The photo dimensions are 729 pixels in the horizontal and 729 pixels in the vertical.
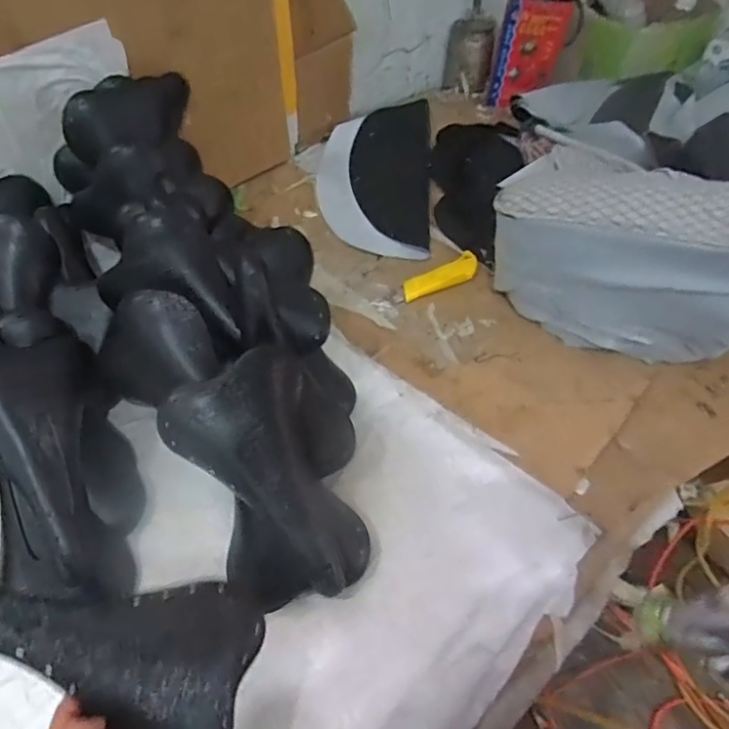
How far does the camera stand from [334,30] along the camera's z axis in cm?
93.7

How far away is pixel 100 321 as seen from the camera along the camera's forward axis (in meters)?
0.676

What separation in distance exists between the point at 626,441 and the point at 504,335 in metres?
0.202

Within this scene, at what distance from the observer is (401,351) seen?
79.2 cm

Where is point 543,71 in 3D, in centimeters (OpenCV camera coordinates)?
(34.7, -56.8, 114.8)

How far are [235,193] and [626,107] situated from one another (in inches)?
25.80

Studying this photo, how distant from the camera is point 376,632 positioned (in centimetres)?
58.3

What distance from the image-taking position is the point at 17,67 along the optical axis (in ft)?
2.232

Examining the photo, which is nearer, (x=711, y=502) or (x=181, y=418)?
(x=181, y=418)

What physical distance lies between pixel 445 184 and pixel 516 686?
767mm

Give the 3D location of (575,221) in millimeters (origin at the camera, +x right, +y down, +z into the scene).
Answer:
(251, -171, 705)

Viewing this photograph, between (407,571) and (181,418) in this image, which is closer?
(181,418)

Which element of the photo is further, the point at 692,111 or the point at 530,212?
the point at 692,111

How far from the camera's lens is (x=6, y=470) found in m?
0.551

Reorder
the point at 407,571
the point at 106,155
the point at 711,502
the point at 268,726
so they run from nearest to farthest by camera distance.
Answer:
1. the point at 268,726
2. the point at 407,571
3. the point at 106,155
4. the point at 711,502

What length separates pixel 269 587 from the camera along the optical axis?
0.578m

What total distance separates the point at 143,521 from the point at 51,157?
1.657 ft

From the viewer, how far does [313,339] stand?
67.1 centimetres

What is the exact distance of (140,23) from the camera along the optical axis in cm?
74.3

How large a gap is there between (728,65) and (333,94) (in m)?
0.694

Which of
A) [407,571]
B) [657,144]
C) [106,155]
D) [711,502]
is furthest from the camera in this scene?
[711,502]

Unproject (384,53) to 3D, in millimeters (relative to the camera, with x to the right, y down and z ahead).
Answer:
(36, -590, 1103)

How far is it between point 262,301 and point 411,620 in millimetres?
372
